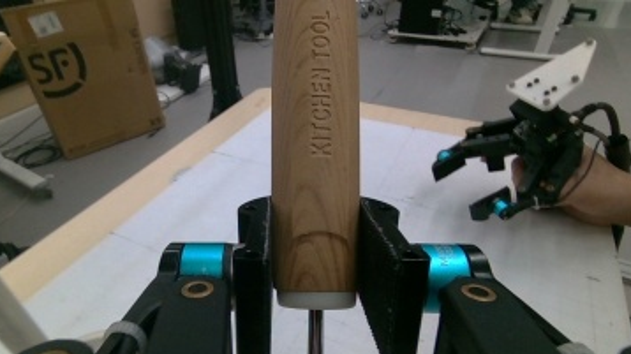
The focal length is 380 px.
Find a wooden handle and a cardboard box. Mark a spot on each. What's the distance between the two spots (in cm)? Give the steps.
Wooden handle: pixel (314, 87), depth: about 10.0 cm
Cardboard box: pixel (74, 37), depth: about 161.8 cm
Gap in the image plane: about 112.3 cm
Depth gap = 161.8 - 10.0 = 151.8 cm
Distance = sqrt(gap in the image plane^2 + depth gap^2) = sqrt(112.3^2 + 151.8^2) = 188.8 cm
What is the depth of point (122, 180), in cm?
171.1
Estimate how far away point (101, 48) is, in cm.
170.0
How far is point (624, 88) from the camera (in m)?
2.30
